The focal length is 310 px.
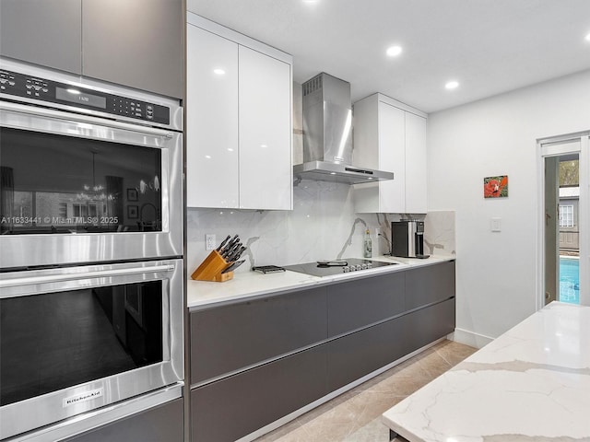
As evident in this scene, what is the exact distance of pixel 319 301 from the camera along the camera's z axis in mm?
2080

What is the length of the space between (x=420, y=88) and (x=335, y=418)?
9.24 feet

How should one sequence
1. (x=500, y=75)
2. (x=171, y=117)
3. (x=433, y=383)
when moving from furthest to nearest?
(x=500, y=75) → (x=171, y=117) → (x=433, y=383)

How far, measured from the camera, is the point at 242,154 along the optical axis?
204 centimetres

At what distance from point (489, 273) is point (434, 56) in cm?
211

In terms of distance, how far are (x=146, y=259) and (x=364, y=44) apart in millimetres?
1960

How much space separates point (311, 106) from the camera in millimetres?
2660

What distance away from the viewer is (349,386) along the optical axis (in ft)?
7.80

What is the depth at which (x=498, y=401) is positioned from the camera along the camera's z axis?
744mm

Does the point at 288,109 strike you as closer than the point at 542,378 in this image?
No

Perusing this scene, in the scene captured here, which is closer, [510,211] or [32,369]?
[32,369]

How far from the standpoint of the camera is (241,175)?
204cm

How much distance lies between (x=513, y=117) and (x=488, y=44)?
1.08 metres

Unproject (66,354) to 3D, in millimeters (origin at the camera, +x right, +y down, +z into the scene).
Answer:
(-873, 513, 1187)

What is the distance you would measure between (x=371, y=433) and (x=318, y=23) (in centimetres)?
256

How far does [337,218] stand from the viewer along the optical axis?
3.10 m

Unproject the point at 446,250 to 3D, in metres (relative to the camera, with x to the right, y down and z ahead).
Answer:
(1.66, 0.33, 3.39)

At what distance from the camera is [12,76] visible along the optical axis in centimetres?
107

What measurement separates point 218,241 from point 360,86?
188 cm

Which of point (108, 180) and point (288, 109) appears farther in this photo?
point (288, 109)

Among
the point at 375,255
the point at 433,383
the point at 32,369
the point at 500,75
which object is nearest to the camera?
the point at 433,383

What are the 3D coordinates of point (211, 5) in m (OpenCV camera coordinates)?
(-0.47, -1.22, 1.75)

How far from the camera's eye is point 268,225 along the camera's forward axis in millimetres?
2576
